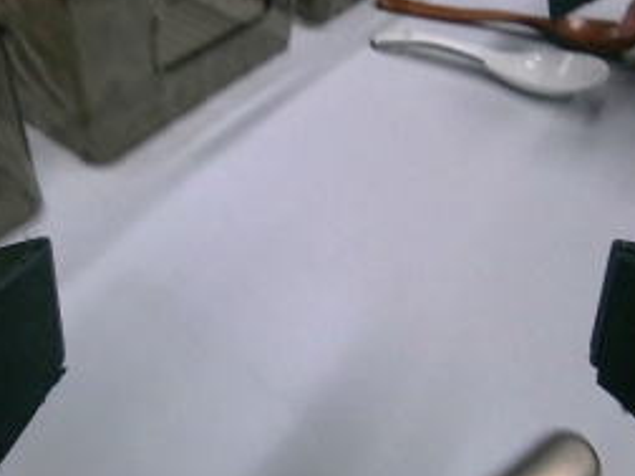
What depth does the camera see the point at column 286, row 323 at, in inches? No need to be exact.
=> Around 8 in
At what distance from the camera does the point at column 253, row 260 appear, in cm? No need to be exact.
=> Around 21 cm
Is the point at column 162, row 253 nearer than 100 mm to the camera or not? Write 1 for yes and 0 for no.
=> 0
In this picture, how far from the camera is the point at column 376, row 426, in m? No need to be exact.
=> Around 0.18 m
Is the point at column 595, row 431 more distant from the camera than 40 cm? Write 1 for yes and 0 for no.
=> 0
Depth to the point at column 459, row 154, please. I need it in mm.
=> Around 281 mm
